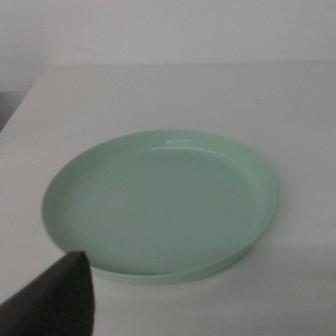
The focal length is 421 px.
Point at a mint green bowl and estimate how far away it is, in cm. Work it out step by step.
Pixel: (160, 205)
Opposite edges: (42, 207), (274, 207)
Size in pixels = 274 − 42 = 232 px
Actual size ≈ 17.6 cm
Distance from the camera = focal length × actual size ÷ size in pixels = 421 × 17.6 ÷ 232 = 31.9 cm
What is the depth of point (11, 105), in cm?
62.6
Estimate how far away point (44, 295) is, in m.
0.09
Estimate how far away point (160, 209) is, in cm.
33.8
